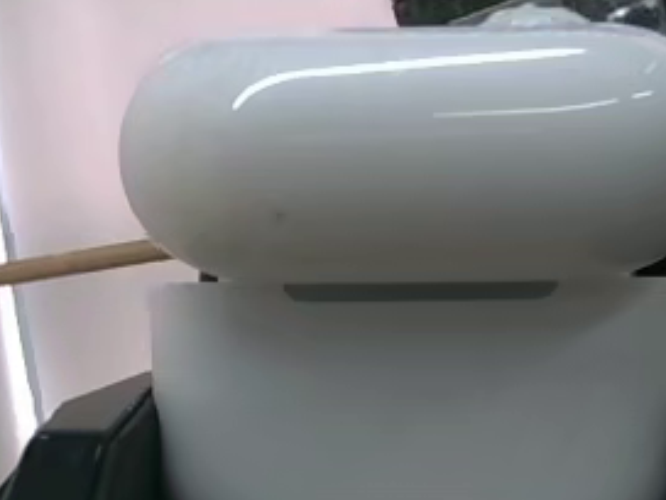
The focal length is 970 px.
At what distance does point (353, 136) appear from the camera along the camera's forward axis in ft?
0.251

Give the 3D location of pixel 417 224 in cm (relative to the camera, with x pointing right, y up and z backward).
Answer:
(0.7, 0.2, -7.9)

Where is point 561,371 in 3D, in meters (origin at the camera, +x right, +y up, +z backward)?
(0.021, -0.011, -0.088)

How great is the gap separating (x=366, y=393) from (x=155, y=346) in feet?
0.070

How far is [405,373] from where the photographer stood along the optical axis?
8.8 cm

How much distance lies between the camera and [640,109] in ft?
0.250

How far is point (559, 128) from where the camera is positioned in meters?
0.076

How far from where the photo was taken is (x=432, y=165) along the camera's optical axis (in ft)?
0.252

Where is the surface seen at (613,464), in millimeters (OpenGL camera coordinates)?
(26, -20, -86)

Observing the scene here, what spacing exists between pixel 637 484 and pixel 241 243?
1.66 inches

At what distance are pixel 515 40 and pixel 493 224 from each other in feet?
0.049

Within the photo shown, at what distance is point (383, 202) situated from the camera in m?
0.078

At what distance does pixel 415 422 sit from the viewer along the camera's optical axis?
0.290 ft

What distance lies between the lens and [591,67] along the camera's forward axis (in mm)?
77

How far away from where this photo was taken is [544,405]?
88 millimetres

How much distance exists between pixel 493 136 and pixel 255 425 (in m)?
0.034
